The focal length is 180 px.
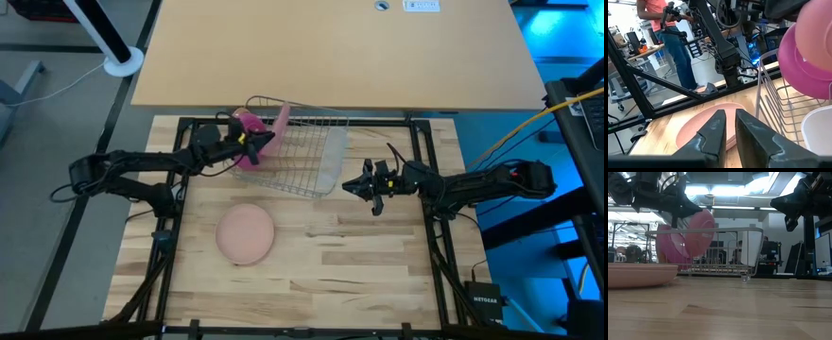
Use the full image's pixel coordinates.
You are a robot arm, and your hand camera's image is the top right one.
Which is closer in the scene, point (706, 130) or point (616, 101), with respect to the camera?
point (706, 130)

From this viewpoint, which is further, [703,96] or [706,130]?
[703,96]

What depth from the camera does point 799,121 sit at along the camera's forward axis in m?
0.410

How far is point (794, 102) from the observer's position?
0.473 m

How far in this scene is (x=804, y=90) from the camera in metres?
0.384

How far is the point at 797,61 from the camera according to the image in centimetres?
38.2

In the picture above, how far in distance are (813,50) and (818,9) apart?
6.2 centimetres

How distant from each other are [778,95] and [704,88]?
14.40 inches

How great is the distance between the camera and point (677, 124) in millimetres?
617

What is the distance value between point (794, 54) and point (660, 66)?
154.11 inches

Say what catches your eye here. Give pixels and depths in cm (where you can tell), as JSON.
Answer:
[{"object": "person", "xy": [657, 26]}, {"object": "magenta plate", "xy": [814, 82], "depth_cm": 37.3}]

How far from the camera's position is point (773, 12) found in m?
0.325

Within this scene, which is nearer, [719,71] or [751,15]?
[751,15]

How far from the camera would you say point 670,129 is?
1.970ft

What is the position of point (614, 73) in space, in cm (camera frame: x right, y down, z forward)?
(-145.7, -14.8, 245.2)

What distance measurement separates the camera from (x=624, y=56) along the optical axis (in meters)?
0.651

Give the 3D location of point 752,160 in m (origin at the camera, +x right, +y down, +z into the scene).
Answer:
(0.014, 0.033, 0.078)

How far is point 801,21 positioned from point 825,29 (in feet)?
0.120
